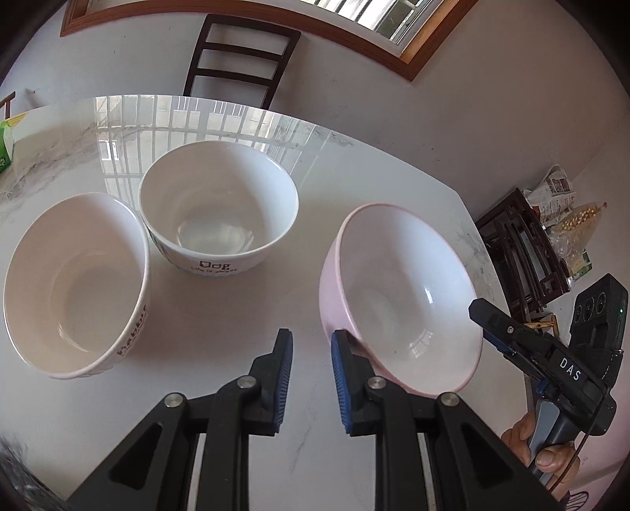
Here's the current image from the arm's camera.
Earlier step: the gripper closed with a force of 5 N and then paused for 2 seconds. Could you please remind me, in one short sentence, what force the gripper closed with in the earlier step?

The gripper closed with a force of 5 N.

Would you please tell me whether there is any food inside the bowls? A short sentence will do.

No, the bowls are all empty.

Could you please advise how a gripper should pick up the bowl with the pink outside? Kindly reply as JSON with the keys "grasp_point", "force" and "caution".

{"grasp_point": "the rim, with one finger inside and one outside the wall", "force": "gentle but firm", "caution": "keep the bowl steady and avoid knocking it against anything, as it may be breakable"}

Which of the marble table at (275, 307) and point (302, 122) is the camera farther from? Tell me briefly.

The farther one is point (302, 122).

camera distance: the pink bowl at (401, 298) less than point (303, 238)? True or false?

true

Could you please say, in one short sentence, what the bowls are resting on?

The bowls are resting on the white marble-patterned table.

